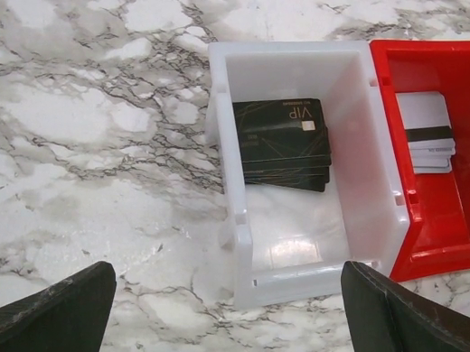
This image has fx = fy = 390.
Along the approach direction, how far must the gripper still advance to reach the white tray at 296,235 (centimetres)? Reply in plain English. Projected onto the approach axis, the distance from the fingertips to the white tray at 296,235 comes to 12.1 cm.
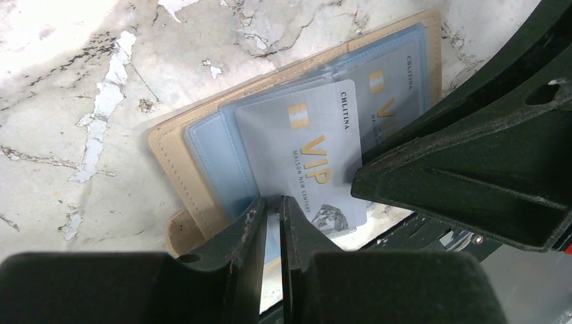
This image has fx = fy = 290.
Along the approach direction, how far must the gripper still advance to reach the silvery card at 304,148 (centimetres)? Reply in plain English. Projected onto the approach axis, the distance from the fingertips to the silvery card at 304,148 comes to 1.6 cm.
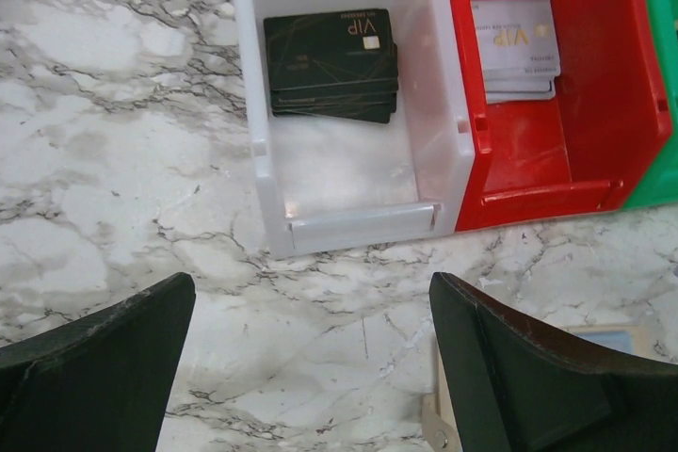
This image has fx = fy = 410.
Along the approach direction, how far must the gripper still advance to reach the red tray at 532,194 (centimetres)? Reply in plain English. Projected onto the approach axis, the distance from the fingertips to the red tray at 532,194 comes to 10.2 cm.
